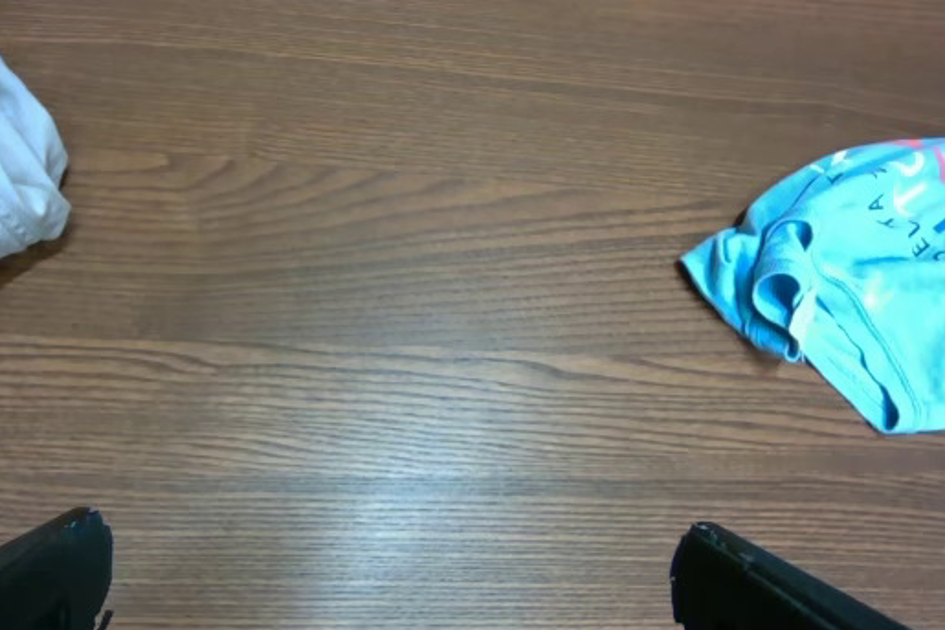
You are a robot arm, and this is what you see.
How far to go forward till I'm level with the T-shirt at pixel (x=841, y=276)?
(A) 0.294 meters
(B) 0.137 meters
A
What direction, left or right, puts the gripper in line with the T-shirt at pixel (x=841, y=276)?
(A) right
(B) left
A
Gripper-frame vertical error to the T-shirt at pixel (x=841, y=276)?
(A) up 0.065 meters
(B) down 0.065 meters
B
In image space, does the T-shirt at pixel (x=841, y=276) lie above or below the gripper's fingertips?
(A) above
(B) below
A
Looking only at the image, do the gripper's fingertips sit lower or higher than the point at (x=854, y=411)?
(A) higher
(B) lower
B
